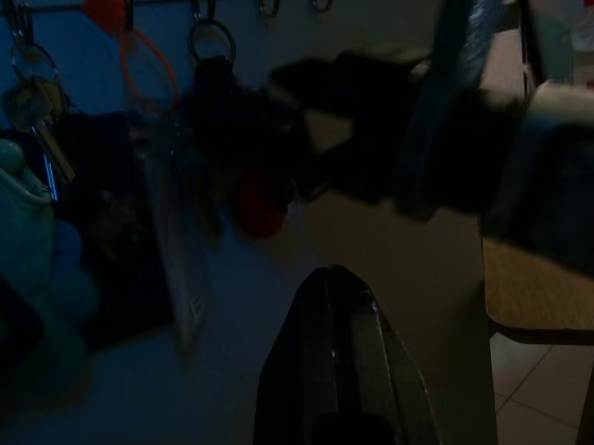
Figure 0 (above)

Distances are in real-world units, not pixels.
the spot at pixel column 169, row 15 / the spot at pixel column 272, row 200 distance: 5 inches
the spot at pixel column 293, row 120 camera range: 8 inches
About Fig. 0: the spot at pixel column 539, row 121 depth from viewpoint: 5 inches
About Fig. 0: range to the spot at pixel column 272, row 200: 10 inches
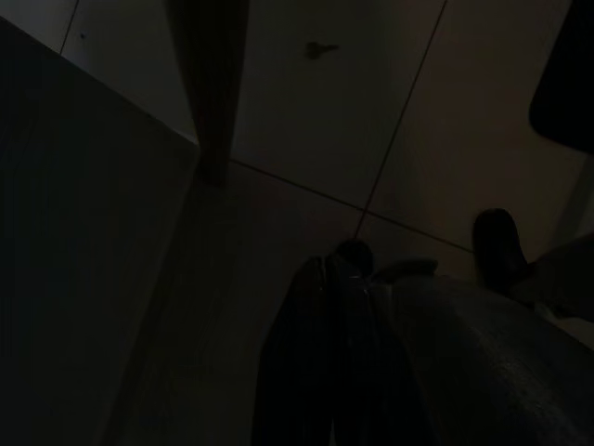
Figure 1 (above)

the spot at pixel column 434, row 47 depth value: 25 inches
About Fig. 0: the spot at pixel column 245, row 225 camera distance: 10 inches
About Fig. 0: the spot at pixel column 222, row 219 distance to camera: 10 inches
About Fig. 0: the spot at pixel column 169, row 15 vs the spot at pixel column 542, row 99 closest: the spot at pixel column 542, row 99
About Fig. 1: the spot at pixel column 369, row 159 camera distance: 25 inches
